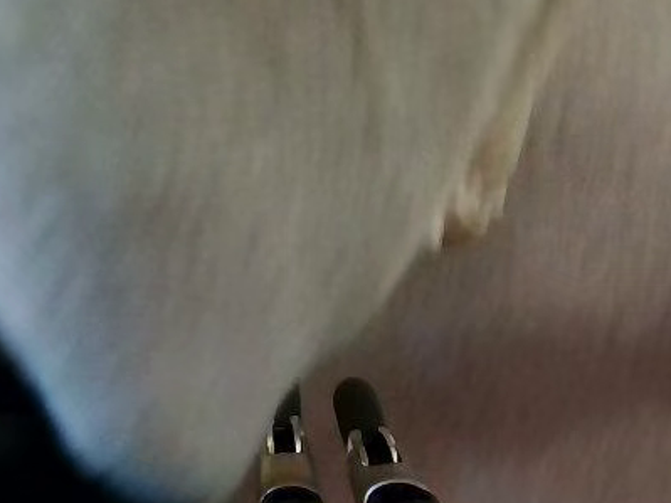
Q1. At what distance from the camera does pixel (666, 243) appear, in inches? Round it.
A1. Its depth is about 13 in.

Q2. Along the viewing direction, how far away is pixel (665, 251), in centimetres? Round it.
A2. Pixel (665, 251) sits about 34 cm away.

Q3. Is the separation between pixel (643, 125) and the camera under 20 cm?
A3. Nope

